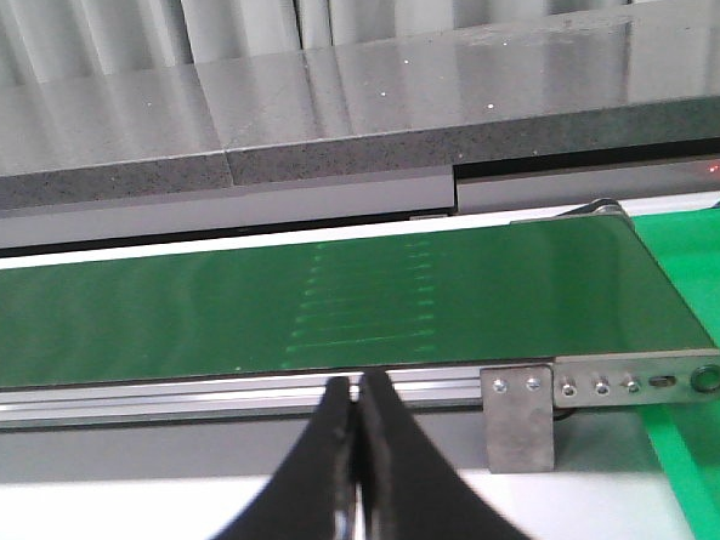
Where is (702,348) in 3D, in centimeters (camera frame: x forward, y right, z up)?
(28.2, 15.8, -3.6)

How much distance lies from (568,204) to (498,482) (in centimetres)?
36.0

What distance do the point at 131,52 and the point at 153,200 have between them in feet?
2.44

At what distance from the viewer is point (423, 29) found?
114.5 cm

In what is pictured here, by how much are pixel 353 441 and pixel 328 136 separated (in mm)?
524

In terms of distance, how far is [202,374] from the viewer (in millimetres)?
320

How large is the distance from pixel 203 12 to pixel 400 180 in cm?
77.8

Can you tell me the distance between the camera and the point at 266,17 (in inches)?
45.03

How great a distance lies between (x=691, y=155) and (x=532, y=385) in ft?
1.30

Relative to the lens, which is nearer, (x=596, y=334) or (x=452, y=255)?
(x=596, y=334)

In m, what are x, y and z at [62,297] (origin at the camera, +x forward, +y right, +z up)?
(0.417, -0.207, -0.019)

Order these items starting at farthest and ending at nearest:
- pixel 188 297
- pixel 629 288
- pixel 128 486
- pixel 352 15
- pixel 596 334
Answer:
pixel 352 15 > pixel 188 297 > pixel 128 486 > pixel 629 288 > pixel 596 334

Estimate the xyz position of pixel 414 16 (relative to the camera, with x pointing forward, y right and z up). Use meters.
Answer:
(1.140, 0.104, 0.486)

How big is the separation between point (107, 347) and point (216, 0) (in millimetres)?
996

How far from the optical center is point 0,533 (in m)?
0.34

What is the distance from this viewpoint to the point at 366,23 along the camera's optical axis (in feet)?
3.78

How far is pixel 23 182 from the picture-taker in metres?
0.63

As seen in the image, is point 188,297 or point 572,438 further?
point 188,297

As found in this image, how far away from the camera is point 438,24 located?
3.704ft

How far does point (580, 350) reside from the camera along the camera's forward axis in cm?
29.4

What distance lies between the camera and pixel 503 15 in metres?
1.14

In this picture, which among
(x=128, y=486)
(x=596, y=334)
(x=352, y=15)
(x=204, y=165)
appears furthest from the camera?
(x=352, y=15)

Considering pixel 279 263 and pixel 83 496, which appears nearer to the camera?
pixel 83 496
